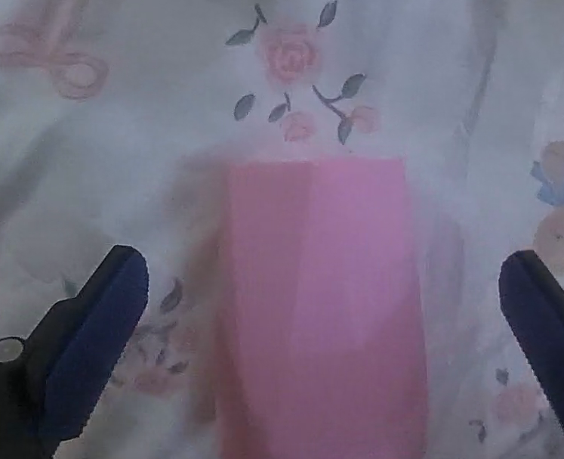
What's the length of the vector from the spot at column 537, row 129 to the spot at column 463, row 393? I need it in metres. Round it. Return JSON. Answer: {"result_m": 0.11}
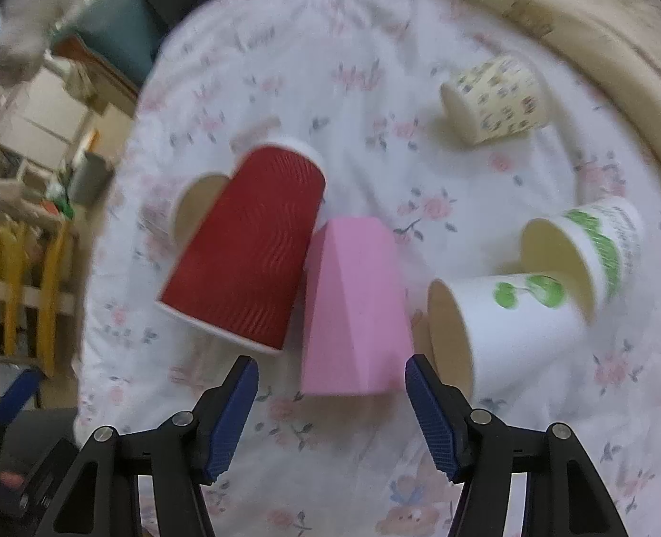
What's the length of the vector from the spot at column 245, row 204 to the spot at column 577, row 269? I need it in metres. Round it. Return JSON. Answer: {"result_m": 0.18}
